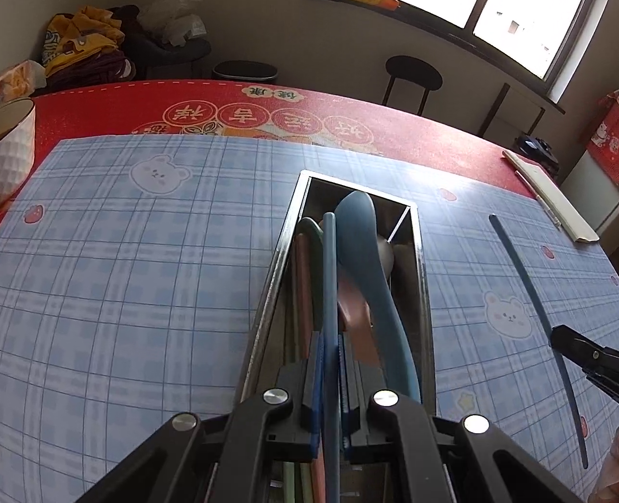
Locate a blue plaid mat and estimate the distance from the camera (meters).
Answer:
(138,280), 0.177 meters

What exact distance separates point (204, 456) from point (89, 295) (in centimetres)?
15.8

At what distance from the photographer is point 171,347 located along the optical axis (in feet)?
0.509

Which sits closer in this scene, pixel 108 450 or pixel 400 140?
pixel 108 450

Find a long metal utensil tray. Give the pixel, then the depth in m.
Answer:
(420, 251), 0.194 m

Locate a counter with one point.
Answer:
(89,102)

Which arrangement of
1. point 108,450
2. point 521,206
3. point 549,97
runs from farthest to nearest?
point 549,97 > point 521,206 > point 108,450

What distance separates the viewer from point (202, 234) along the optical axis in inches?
8.46

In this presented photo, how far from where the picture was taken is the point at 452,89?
3.661 ft

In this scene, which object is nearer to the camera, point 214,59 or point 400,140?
point 400,140

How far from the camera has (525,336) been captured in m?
0.215

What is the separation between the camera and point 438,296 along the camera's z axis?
224mm

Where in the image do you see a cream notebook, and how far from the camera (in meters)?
[552, 198], 0.446 meters

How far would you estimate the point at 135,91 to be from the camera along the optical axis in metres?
0.367

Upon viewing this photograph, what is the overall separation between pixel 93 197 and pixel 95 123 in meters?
0.174

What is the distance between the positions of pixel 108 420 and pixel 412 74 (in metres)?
1.305

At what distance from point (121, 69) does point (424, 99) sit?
1100 mm

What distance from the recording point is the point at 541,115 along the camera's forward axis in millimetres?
1171

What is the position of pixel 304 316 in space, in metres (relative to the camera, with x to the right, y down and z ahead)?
(-0.003, 0.035, 0.157)

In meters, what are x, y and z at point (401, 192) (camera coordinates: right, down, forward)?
(0.099, -0.065, 0.310)

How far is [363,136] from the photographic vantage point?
383mm
